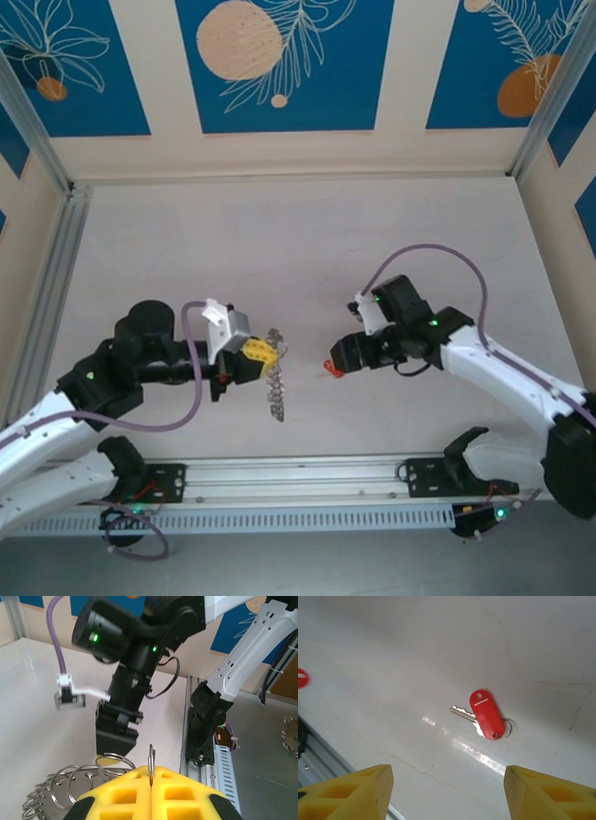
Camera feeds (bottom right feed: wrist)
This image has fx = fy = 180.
| fingertip-to-red tag at (486, 715) lateral offset | right 1.4 inches |
| the red tag at (486, 715) observed depth | 6.6 inches |
